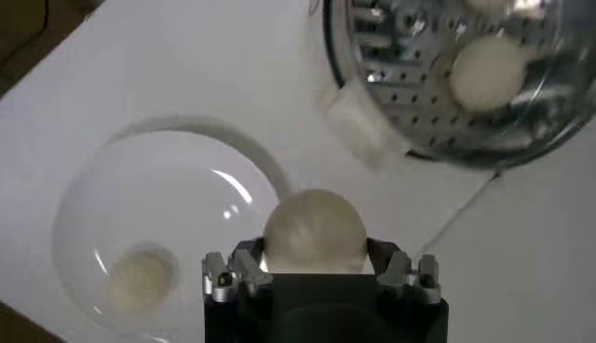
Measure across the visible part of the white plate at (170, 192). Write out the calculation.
Physical span ≈ 32.1 cm
Edge pixels: (85, 312), (218, 142)
Apparent span = √((218 - 85)² + (312 - 142)²) = 216 px
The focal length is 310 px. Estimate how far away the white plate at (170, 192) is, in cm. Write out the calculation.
Depth = focal length · physical span / apparent span = 310 · 32.1 / 216 = 46.1 cm
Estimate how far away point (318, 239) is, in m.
0.221
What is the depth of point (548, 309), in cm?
63.5
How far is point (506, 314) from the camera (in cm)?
61.6
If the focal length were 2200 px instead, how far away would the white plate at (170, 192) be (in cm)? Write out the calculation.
Depth = focal length · physical span / apparent span = 2200 · 32.1 / 216 = 326.9 cm
